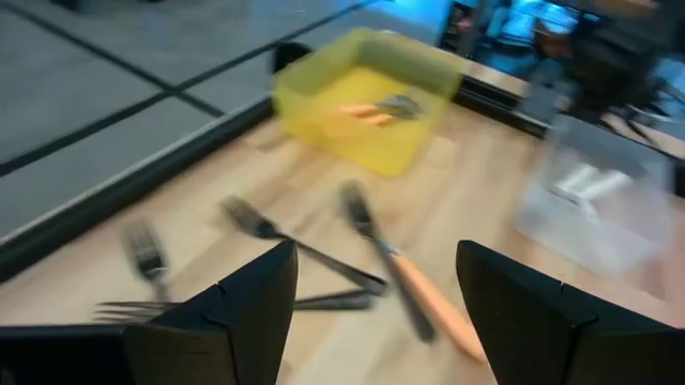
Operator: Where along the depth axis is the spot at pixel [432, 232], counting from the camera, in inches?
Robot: Close to 14.4 in.
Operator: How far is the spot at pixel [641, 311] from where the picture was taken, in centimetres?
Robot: 33.0 cm from the camera.
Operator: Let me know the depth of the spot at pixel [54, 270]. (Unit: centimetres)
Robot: Looks like 27.9 cm.
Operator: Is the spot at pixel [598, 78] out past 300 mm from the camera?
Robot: Yep.
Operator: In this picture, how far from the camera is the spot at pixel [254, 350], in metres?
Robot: Around 0.070 m.
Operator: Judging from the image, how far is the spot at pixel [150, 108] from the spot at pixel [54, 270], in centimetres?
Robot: Close to 176.9 cm.
